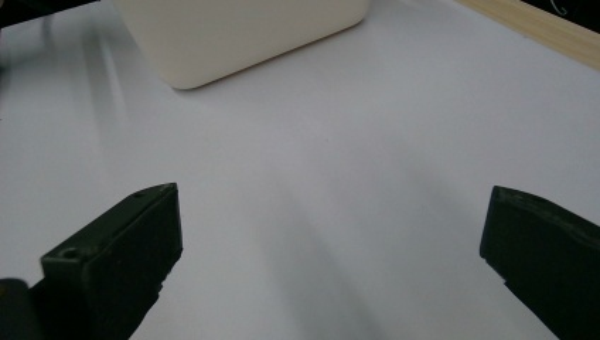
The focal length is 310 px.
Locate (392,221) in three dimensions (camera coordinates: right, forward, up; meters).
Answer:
(0.062, 0.205, -0.035)

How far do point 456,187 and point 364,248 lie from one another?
8.1 cm

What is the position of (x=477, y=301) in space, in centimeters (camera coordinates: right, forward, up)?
(10.0, 17.1, -7.4)

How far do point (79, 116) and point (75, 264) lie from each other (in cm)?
31.9

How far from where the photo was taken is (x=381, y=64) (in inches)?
11.98

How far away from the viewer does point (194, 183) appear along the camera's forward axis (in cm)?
24.1

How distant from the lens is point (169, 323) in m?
0.18

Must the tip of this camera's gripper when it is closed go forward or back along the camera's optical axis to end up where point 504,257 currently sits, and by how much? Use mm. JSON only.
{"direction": "back", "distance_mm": 33}

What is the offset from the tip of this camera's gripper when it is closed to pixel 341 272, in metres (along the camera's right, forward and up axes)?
(0.017, 0.076, -0.057)

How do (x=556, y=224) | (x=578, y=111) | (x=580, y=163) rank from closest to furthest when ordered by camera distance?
(x=556, y=224)
(x=580, y=163)
(x=578, y=111)

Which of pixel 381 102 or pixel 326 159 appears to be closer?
pixel 326 159

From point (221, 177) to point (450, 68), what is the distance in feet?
0.77

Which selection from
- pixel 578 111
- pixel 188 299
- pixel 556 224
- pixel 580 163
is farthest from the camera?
pixel 578 111

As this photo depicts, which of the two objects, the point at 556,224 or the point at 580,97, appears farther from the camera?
the point at 580,97

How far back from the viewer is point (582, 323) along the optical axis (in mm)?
63

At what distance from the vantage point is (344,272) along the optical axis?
189mm

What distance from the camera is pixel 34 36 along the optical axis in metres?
0.40

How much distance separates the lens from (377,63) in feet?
1.01

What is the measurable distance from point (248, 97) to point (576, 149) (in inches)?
10.55

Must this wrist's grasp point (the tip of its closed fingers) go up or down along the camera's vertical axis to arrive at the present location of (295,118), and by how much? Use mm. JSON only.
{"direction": "up", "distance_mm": 52}

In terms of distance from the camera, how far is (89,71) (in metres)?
0.34

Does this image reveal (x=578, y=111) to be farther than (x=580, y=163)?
Yes

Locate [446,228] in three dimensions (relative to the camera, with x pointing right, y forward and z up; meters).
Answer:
(0.095, 0.198, -0.038)

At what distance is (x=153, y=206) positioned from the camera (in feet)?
0.21

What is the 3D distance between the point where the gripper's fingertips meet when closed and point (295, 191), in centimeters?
11.5

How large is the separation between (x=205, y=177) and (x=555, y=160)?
0.26 m

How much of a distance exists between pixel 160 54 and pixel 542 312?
0.962ft
